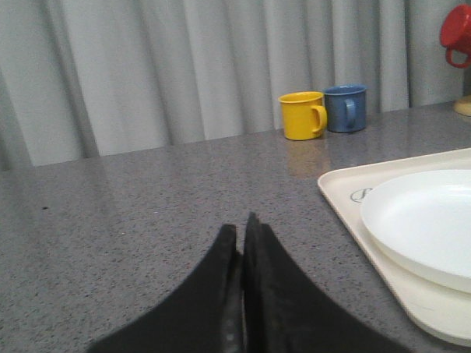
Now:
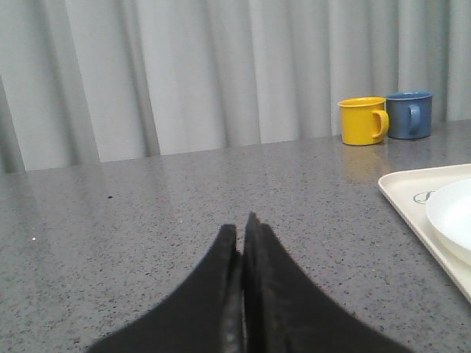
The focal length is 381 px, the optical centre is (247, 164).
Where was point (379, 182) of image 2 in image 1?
[319, 182]
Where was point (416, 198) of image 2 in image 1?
[353, 196]
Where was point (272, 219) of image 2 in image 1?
[216, 225]
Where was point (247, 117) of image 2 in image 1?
[189, 113]
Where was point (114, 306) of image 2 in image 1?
[53, 337]
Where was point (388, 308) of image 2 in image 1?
hidden
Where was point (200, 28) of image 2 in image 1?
[134, 22]
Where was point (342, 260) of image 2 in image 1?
hidden
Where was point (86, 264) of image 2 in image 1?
[19, 290]
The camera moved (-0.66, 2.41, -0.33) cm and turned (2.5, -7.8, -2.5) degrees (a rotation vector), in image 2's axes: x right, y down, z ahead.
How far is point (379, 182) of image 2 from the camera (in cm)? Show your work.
Match in image 1: (319, 182)
Lens distortion: small
Corrected for the turn = (319, 182) rotated by (-2.5, 7.8, 2.5) degrees = (374, 204)
Shift in y = 204 - 182 = 22 px
Pixels from centre = 204 - 164 = 40 px
Depth = (focal length * move down - pixels from centre * move ahead) / shift = (381 * 2.41 - 40 * (-0.33)) / 22 = (918.21 - (-13.2)) / 22 = 931.41 / 22 = 42.3 cm
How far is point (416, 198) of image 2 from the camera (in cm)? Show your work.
Match in image 1: (353, 196)
Lens distortion: small
Corrected for the turn = (353, 196) rotated by (-2.5, 7.8, 2.5) degrees = (410, 221)
Shift in y = 221 - 198 = 23 px
Pixels from centre = 221 - 164 = 57 px
Depth = (focal length * move down - pixels from centre * move ahead) / shift = (381 * 2.41 - 57 * (-0.33)) / 23 = (918.21 - (-18.81)) / 23 = 937.02 / 23 = 40.7 cm
